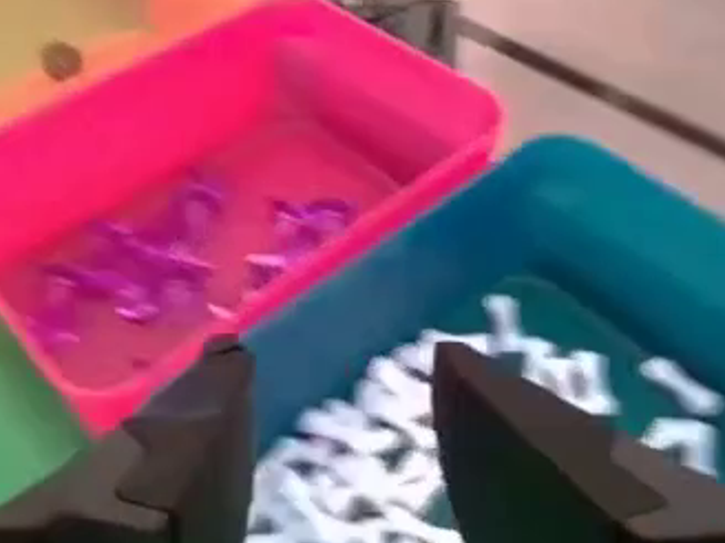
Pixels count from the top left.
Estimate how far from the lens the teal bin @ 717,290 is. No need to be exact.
roughly 24 centimeters
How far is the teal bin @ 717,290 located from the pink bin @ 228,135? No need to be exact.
roughly 21 centimeters
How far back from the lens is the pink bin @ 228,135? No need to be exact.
roughly 33 centimeters
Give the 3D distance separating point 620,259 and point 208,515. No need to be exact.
roughly 22 centimeters
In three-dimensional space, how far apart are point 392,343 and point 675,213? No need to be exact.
roughly 10 centimeters
